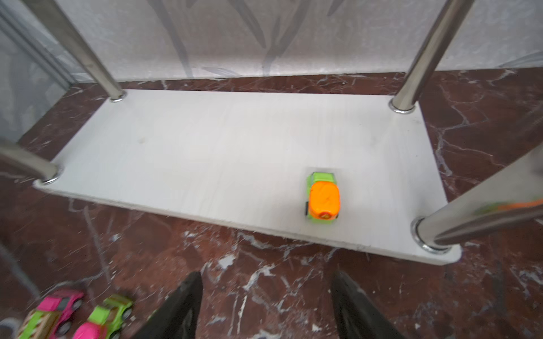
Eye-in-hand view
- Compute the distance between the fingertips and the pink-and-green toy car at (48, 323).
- The pink-and-green toy car at (48, 323) lies roughly 282 mm from the fingertips.
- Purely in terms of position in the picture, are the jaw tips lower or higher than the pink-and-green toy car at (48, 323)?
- The jaw tips are higher in the picture.
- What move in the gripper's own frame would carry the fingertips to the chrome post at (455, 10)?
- The arm brings its fingertips to the chrome post at (455, 10) by translating the gripper 167 mm right, 129 mm up and 143 mm forward.
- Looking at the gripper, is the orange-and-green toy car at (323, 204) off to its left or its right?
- To line up with the orange-and-green toy car at (323, 204), the gripper must shift right.
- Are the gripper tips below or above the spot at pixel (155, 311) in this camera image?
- In the camera image, the gripper tips are above the spot at pixel (155, 311).
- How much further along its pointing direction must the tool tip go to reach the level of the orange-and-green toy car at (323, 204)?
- The forward distance from the fingertips along the gripper's pointing direction to the orange-and-green toy car at (323, 204) is 69 mm.
